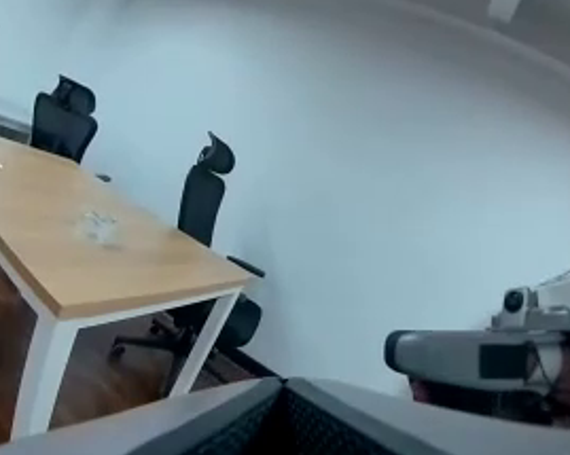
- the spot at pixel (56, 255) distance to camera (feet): 1.7
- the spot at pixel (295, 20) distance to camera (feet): 6.5
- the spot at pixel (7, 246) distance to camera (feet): 1.4
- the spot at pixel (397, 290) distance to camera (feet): 5.7
